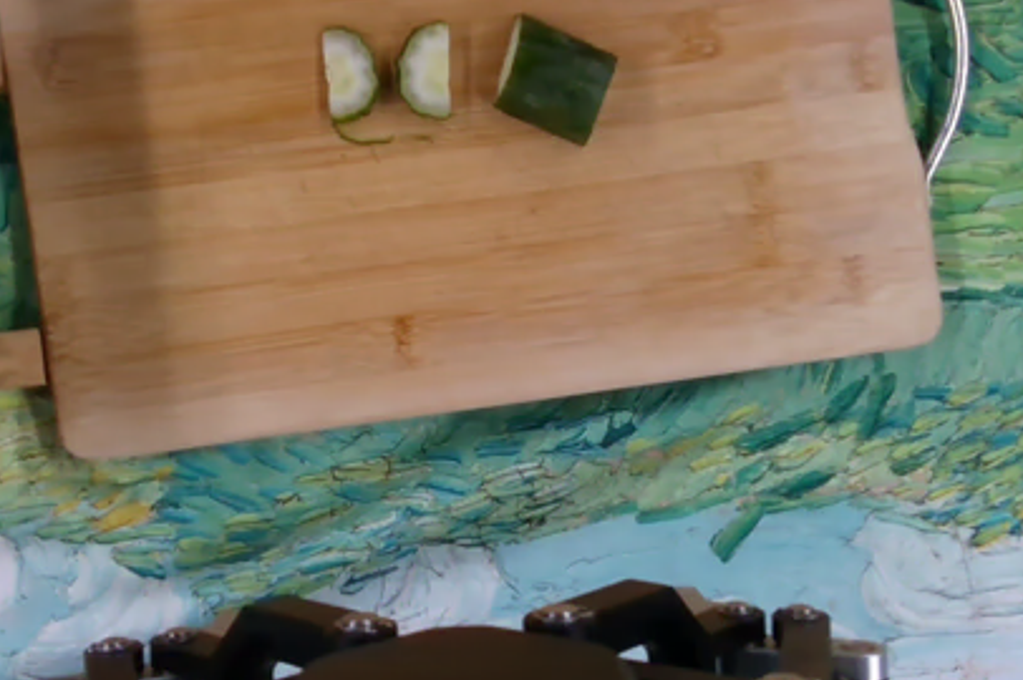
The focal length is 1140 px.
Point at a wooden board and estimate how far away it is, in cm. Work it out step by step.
Location: (301, 283)
Edges: (20, 148), (893, 40)
Size in pixels = √((893 − 20)² + (148 − 40)²) = 880 px
True size ≈ 33.1 cm
Depth = focal length × true size / size in pixels = 1140 × 33.1 / 880 = 42.9 cm
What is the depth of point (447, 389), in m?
0.433
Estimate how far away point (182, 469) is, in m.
0.445
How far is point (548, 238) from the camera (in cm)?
43.2
